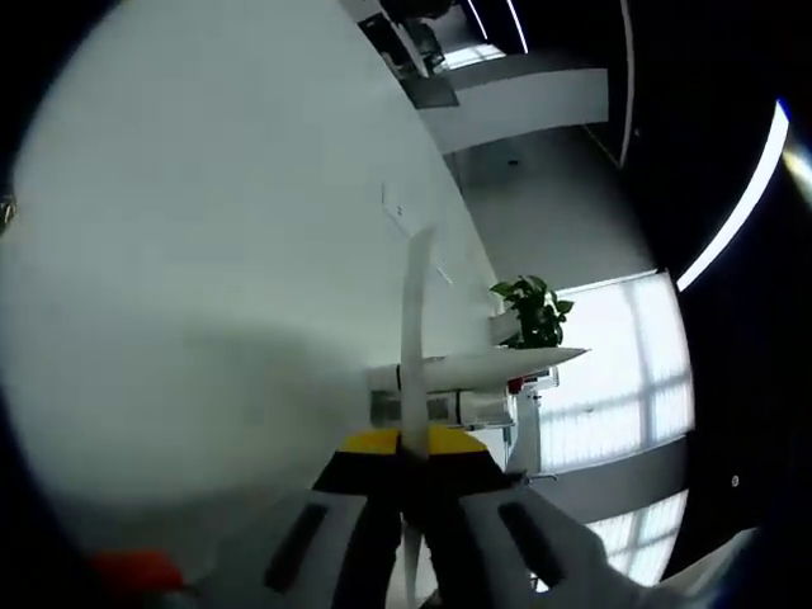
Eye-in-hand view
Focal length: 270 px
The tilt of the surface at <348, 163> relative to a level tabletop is 0 deg.
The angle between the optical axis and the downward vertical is 66 deg.
